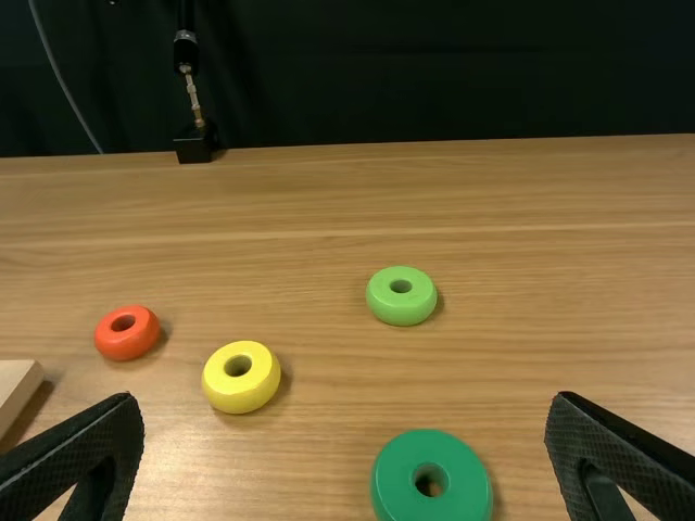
Prompt: is the spot at pixel x=333, y=131 further away than 12 inches from cam
Response: Yes

Prompt: Taking 5.9 inches as the threshold, is the spot at pixel x=501, y=376 beyond it from the camera?
Response: Yes

Prompt: So how far is the spot at pixel x=211, y=335 from the spot at pixel x=501, y=376 in inches?
Response: 8.1 inches

Prompt: Range to the spot at pixel x=211, y=335 in inches?
Response: 12.4 inches

